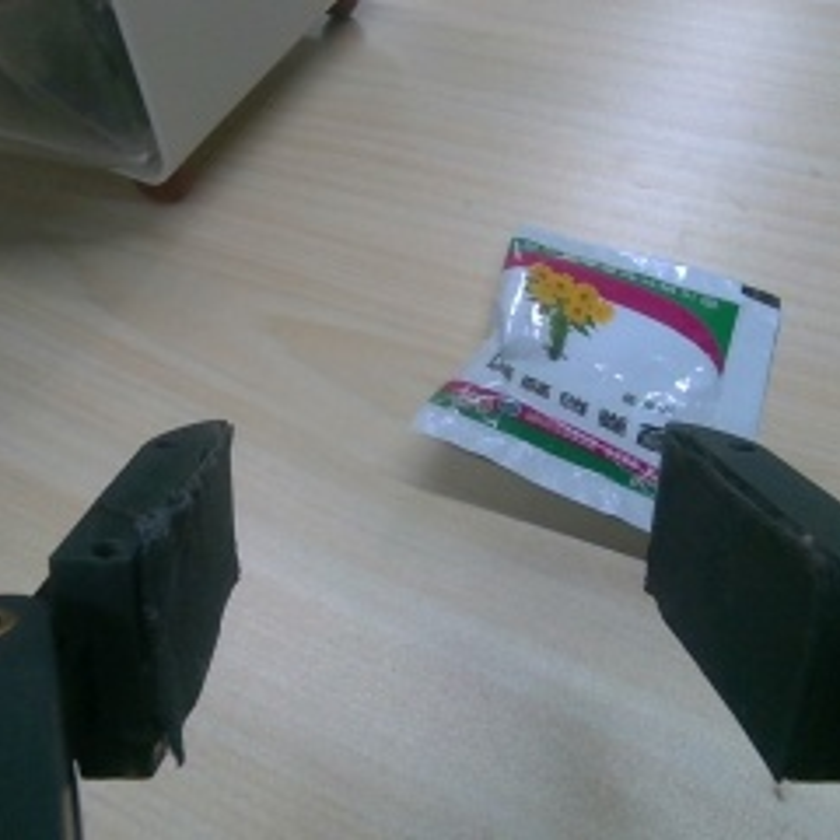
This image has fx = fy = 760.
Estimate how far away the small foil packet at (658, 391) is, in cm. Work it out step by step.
Actual span ≈ 6.2 cm
Edges: (496, 325), (755, 431)
Apparent span = √((755 - 496)² + (431 - 325)²) = 280 px
Depth = focal length · actual span / apparent span = 760 · 6.2 / 280 = 16.8 cm
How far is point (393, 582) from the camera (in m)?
0.154
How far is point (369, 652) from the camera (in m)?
0.146
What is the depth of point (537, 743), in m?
0.134
